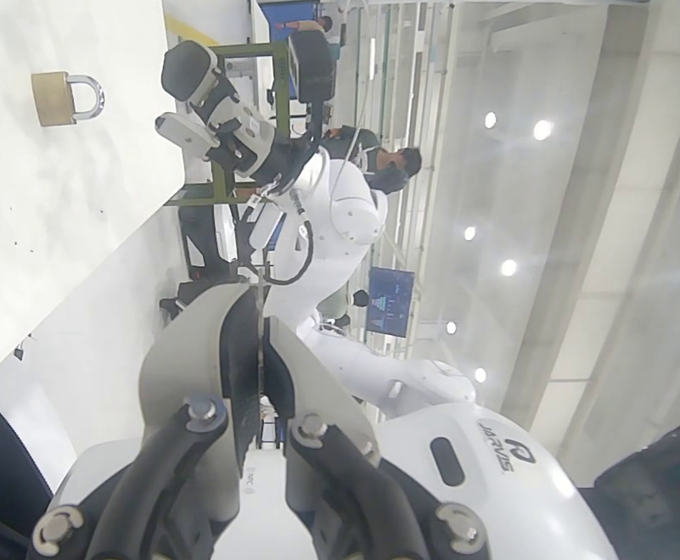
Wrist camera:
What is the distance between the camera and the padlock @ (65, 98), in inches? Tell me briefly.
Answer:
Looking through the camera, the padlock @ (65, 98) is about 13 inches away.
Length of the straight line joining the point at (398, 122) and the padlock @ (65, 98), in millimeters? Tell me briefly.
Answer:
Between the point at (398, 122) and the padlock @ (65, 98), the distance is 5830 millimeters.
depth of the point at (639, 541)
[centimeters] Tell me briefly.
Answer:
The camera is separated from the point at (639, 541) by 46 centimeters.
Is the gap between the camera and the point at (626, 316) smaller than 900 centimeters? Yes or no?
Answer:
yes
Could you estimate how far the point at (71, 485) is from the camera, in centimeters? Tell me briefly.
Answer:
Relative to the camera, the point at (71, 485) sits at a depth of 41 centimeters.
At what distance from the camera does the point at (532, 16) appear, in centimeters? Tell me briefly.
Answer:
The point at (532, 16) appears at a camera distance of 497 centimeters.
